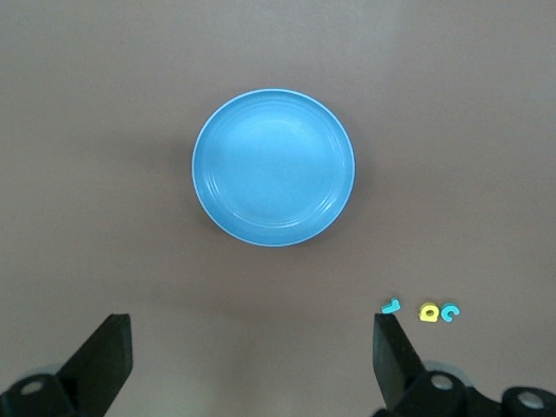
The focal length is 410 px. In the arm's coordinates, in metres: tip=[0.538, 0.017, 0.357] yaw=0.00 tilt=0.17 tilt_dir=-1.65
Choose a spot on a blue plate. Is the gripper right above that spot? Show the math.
Blue plate: at (272, 160)
Going straight down, the gripper lands at: (274, 145)
Error right in the picture ~ -0.003 m
Error up in the picture ~ -0.020 m
Picture right, in the arm's axes = (cos(yaw), sin(yaw)) = (cos(0.00), sin(0.00)) = (1.000, 0.000)
Picture up, in the arm's axes = (-sin(yaw), cos(yaw)) = (0.000, 1.000)
Move = error right * picture right + error up * picture up = -0.003 * (1.000, 0.000) + (-0.020) * (0.000, 1.000) = (-0.003, -0.020) m
Target = tip + move = (0.538, 0.017) + (-0.003, -0.020) = (0.535, -0.003) m
Length of the move = sqrt((-0.003)**2 + (-0.020)**2) = 0.02022 m
Lined up (within 0.02 m)? 0.02022 >= 0.02, so no
